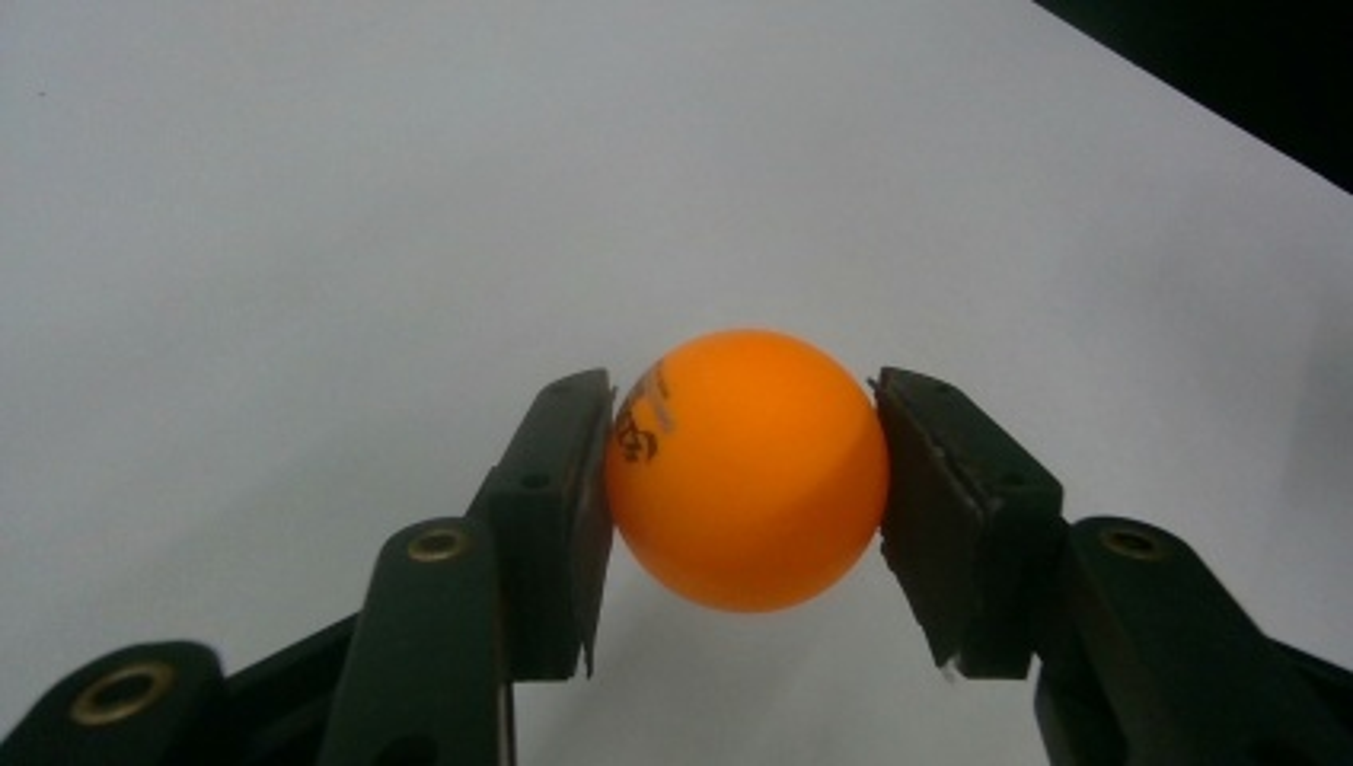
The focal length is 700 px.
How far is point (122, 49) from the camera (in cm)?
20.5
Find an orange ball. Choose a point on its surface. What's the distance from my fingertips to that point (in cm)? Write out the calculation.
Where the fingertips would meet: pixel (735, 429), depth: about 11.4 cm
Orange ball: pixel (745, 451), depth: about 7.2 cm
Forward = object depth - fingertip depth = 7.2 - 11.4 = -4.2 cm
Right of the fingertips: about -0.3 cm
Down from the fingertips: about 0.0 cm
Distance = sqrt(forward^2 + right^2 + down^2) = sqrt((-4.2)^2 + (-0.3)^2 + 0.0^2) = 4.2 cm
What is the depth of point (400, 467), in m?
0.159
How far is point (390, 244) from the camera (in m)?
0.191
